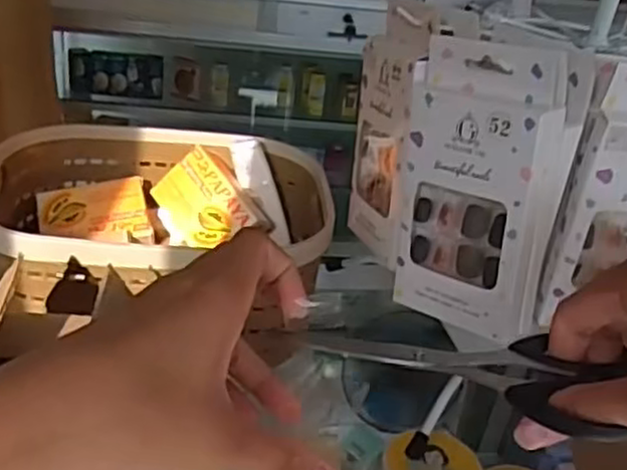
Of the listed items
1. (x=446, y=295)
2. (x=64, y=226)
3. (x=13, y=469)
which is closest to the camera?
(x=13, y=469)

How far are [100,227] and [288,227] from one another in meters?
0.134

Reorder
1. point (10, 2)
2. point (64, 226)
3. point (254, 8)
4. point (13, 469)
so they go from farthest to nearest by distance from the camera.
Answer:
point (254, 8) → point (10, 2) → point (64, 226) → point (13, 469)

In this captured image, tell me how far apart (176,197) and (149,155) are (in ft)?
0.147

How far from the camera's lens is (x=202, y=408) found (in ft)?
0.765

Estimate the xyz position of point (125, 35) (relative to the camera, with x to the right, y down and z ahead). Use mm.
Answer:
(-456, -482, 1762)

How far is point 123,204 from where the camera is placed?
1.656 feet

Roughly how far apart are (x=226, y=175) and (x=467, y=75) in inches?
8.55

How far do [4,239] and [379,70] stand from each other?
22.7 cm

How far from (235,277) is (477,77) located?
167 millimetres

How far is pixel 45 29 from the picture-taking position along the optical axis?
1.384m

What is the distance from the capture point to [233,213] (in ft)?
1.617

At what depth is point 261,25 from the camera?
1.664 metres

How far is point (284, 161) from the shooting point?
528mm

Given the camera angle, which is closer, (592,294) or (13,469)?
(13,469)

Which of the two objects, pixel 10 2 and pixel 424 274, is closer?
pixel 424 274

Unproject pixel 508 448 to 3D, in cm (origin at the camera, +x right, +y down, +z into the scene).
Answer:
(19.9, 21.7, 74.0)

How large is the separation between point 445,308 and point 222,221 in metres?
0.180

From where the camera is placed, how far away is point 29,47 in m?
1.307

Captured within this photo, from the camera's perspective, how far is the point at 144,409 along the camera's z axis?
0.223 meters

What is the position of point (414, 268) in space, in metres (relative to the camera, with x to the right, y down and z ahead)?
(0.054, 0.018, 0.390)

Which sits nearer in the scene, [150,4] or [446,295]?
[446,295]

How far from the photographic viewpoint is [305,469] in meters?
0.262
